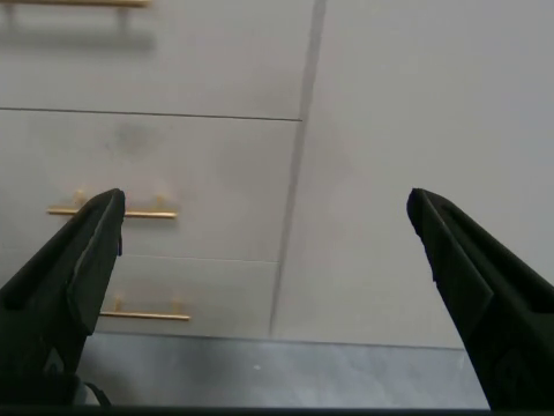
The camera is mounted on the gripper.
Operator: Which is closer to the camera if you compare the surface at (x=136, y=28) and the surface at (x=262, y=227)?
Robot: The surface at (x=136, y=28).
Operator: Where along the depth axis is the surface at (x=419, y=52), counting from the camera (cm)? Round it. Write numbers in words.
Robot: Thirty-five centimetres.
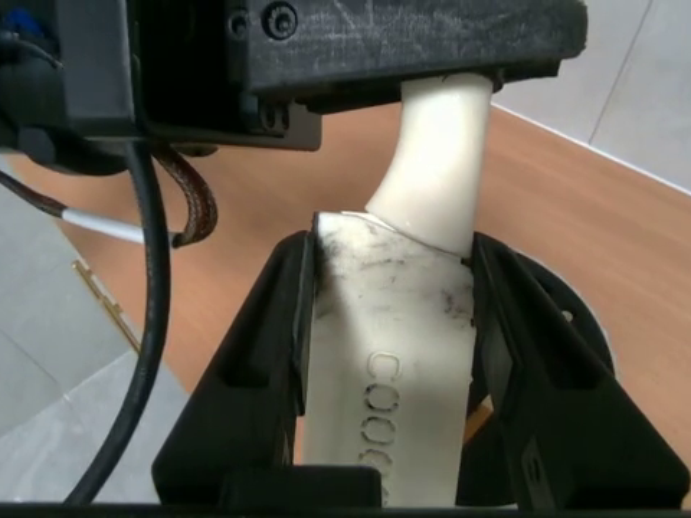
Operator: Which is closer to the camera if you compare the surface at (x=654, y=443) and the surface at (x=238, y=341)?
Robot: The surface at (x=654, y=443).
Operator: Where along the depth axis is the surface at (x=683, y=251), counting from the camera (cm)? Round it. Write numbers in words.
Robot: Forty-nine centimetres.
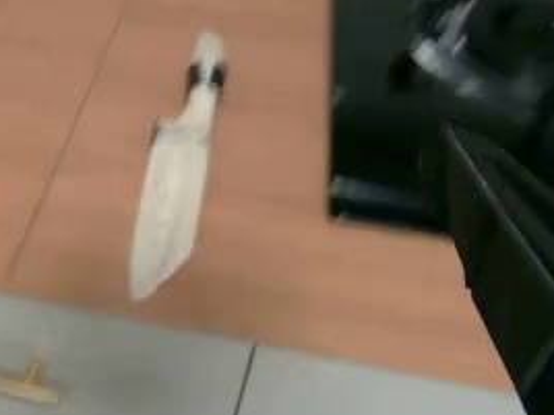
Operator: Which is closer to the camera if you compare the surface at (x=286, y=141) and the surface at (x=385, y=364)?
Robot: The surface at (x=385, y=364).
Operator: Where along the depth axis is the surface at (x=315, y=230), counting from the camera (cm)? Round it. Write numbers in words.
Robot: Forty-five centimetres.
